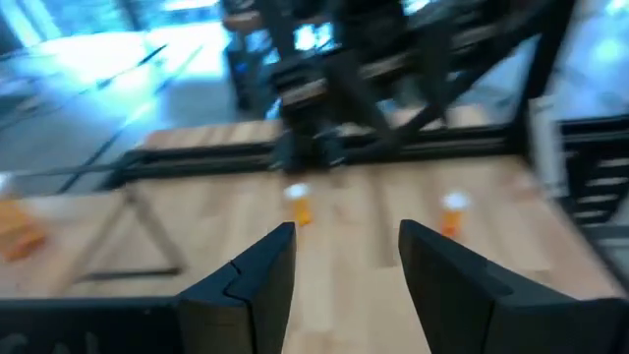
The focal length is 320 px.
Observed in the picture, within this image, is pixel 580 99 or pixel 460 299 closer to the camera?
pixel 460 299

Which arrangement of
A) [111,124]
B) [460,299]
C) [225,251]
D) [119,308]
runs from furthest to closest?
[111,124], [225,251], [460,299], [119,308]

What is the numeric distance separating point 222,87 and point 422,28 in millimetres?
2974

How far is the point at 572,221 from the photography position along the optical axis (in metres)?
0.429

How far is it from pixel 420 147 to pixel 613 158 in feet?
1.070

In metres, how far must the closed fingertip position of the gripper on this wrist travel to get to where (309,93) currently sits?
0.163

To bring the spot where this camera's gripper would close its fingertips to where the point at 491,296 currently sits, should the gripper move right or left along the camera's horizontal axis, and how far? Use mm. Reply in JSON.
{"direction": "right", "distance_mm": 22}

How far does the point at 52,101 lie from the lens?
3.120m

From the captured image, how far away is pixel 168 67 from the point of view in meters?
3.473

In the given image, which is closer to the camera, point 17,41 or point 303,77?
point 303,77

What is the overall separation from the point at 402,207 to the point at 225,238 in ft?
0.878

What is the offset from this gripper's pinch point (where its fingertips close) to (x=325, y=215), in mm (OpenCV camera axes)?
(2, 36, 374)

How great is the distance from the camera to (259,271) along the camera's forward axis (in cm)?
6.9

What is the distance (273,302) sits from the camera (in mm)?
75

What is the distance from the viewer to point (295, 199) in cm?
44.3

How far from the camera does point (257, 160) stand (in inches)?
23.25

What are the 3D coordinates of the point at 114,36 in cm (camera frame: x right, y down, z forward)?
(-252.9, -177.8, 391.9)

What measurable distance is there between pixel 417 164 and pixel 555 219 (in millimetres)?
214

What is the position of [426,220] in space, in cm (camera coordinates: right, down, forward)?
(15.6, 5.9, 45.7)

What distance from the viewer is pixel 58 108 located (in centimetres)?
295.3

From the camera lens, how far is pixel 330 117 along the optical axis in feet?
0.866

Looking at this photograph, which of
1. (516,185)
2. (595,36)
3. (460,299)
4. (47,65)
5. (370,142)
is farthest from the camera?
(47,65)

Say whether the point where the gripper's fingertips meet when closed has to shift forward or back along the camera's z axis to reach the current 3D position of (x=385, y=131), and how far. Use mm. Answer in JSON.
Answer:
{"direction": "forward", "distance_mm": 117}

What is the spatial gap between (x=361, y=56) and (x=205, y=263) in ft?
1.123

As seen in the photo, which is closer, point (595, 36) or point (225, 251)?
point (225, 251)

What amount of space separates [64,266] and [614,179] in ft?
2.638

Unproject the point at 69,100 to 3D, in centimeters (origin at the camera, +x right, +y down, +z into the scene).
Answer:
(-242.7, -77.1, 307.5)
